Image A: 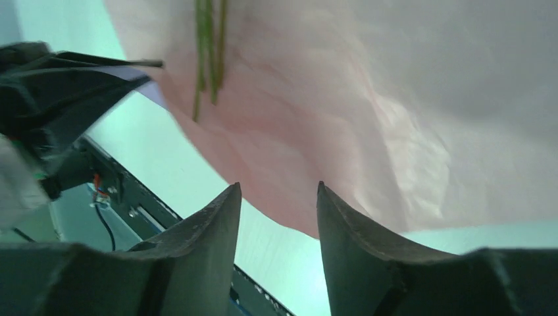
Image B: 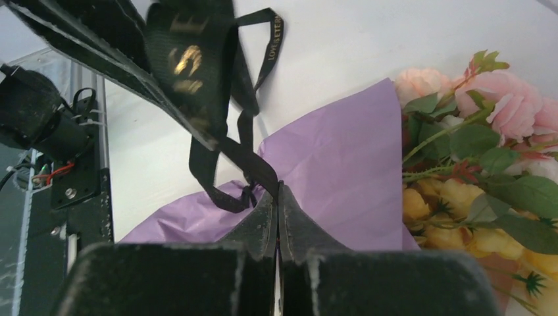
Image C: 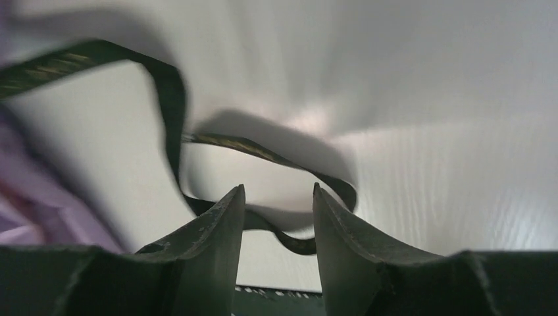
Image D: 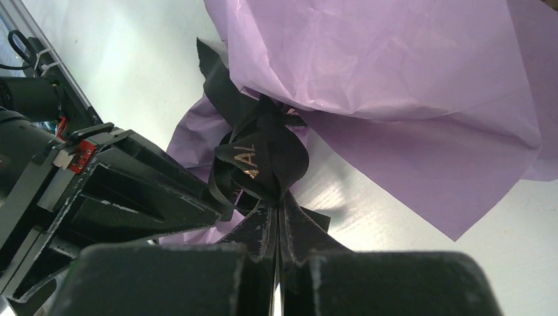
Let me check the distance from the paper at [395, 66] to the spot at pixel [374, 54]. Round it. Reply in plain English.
0.01 metres or so.
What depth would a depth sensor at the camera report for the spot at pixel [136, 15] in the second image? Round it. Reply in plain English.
0.08 metres, roughly.
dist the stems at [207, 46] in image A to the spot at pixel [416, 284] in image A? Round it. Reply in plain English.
Close to 0.27 metres.
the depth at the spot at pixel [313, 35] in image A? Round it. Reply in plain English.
That's 0.21 metres.
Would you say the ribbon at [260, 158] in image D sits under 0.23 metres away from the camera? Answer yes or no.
yes
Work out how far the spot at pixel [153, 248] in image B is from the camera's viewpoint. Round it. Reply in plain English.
Roughly 0.03 metres.
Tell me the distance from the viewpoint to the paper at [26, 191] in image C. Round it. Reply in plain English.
Close to 0.20 metres.
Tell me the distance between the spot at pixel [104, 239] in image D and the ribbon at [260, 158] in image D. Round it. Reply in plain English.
It's about 0.11 metres.
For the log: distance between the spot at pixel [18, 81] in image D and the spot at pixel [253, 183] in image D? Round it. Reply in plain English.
Around 0.43 metres, point to point.
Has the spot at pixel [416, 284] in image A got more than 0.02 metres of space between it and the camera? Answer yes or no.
yes
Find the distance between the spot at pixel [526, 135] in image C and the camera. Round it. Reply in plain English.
It's 0.14 metres away.
